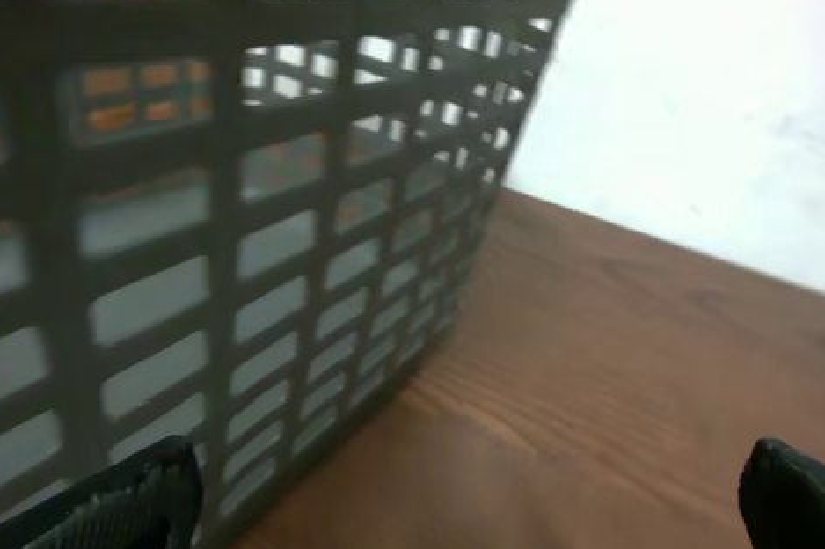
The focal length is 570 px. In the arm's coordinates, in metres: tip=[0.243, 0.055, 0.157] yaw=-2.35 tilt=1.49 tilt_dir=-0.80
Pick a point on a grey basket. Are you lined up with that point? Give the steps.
Grey basket: at (210, 129)
Spot straight below the gripper: below the picture
Error right in the picture ≈ -0.058 m
Error up in the picture ≈ 0.045 m
Picture right, in the arm's axes = (cos(yaw), sin(yaw)) = (cos(-2.35), sin(-2.35)) = (-0.703, -0.711)
Picture up, in the arm's axes = (-sin(yaw), cos(yaw)) = (0.711, -0.703)
Move = error right × picture right + error up × picture up = -0.058 × (-0.703, -0.711) + 0.045 × (0.711, -0.703) = (0.073, 0.010) m
Target = tip + move = (0.243, 0.055) + (0.073, 0.010) = (0.316, 0.065) m
Distance to move = √(0.073² + 0.010²) = 0.074 m
Lined up (within 0.02 m)? 0.074 ≥ 0.02, so no
